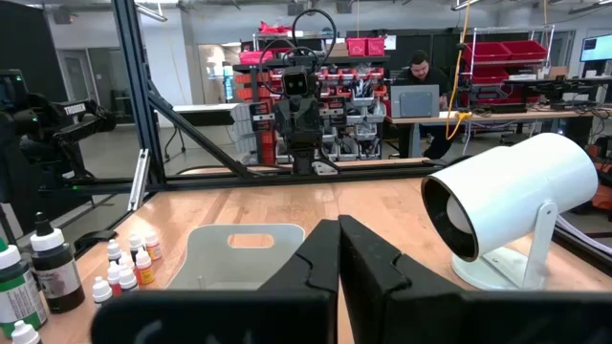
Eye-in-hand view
> Tell me the actual length of the bottle at 54,263. (in millimeters) No need to be exact. Just the number.
117
> farther from camera: the bottle at 54,263 or the laptop at 415,99?
laptop
> the laptop at 415,99, width
(in millimeters) No need to be exact. Just the number.
213
> What's the span of the laptop at 415,99 along its longest direction, in millimeters? No need to be exact. Just the number.
335
